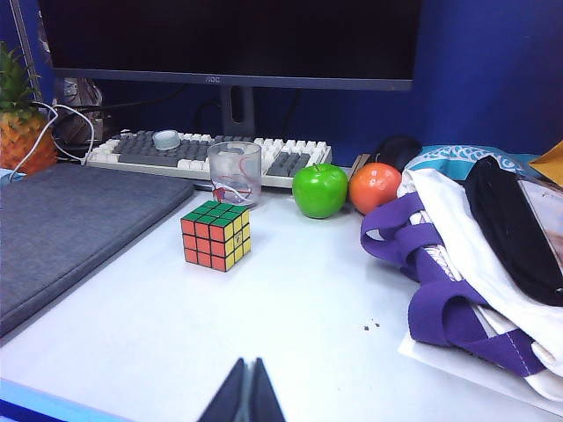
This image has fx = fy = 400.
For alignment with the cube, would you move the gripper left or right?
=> Left.
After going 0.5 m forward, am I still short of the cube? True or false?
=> False.
